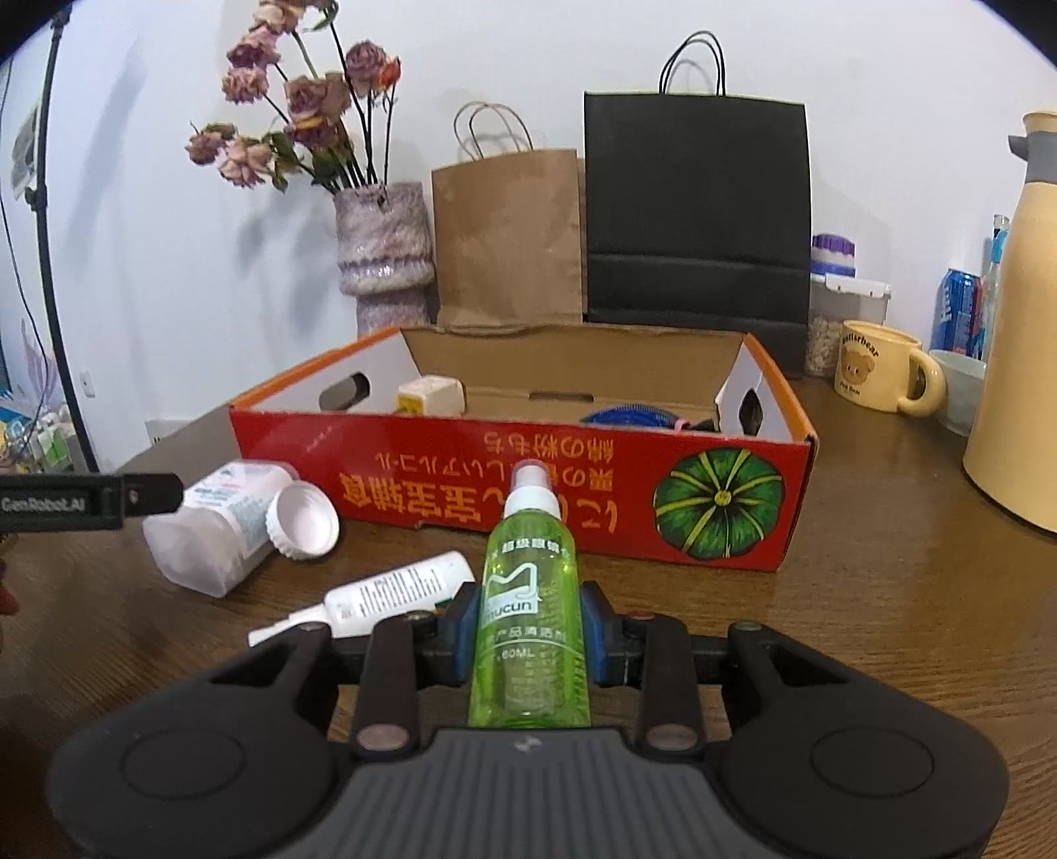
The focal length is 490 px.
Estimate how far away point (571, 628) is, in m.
0.114
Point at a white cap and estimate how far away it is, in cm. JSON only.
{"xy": [302, 517], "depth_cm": 24.0}
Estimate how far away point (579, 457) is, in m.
0.214
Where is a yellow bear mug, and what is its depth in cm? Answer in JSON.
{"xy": [878, 362], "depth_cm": 39.1}
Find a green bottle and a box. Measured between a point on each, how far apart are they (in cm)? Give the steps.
Green bottle: pixel (530, 678), depth: about 9.8 cm
Box: pixel (717, 499), depth: about 20.6 cm
Difference in the image plane: about 8.9 cm
Depth difference = 20.6 - 9.8 = 10.8 cm
Distance = sqrt(difference in the image plane^2 + depth difference^2) = sqrt(8.9^2 + 10.8^2) = 14.0 cm
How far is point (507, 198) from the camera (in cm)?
54.6
